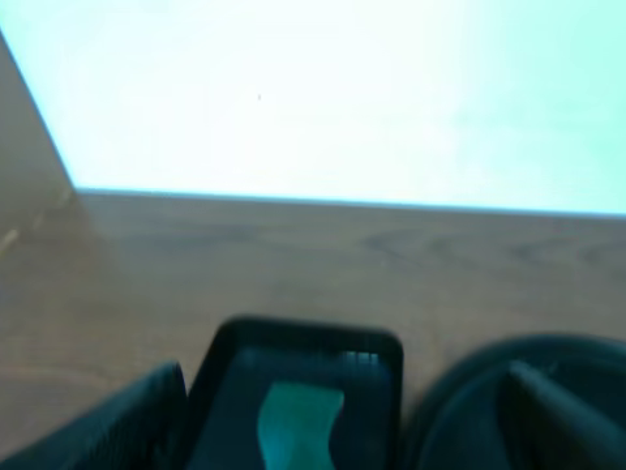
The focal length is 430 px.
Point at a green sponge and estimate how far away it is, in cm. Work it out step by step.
Pixel: (300, 409)
Opposite edges: (259, 422), (328, 433)
Size in pixels = √((328 - 259)² + (433 - 422)²) = 70 px
Physical size ≈ 6.1 cm
Depth = focal length × physical size / size in pixels = 430 × 6.1 / 70 = 37.5 cm
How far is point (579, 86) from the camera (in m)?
0.532
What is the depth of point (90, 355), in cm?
45.3
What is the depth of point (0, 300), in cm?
52.2
